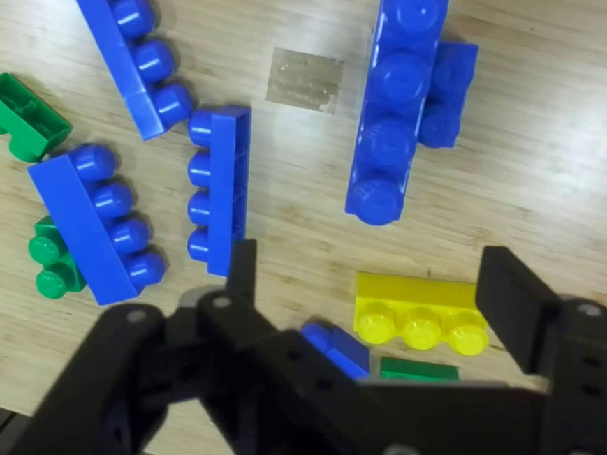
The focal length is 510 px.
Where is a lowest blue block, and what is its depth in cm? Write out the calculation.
Position in the image: (448, 95)
Edge pixels: (435, 148), (460, 43)
Apparent size = √((460 - 435)² + (148 - 43)²) = 108 px
Real size ≈ 6.1 cm
Depth = focal length · real size / apparent size = 510 · 6.1 / 108 = 28.8 cm
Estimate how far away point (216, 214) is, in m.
0.378
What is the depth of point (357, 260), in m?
0.408
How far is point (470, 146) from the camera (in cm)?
36.2
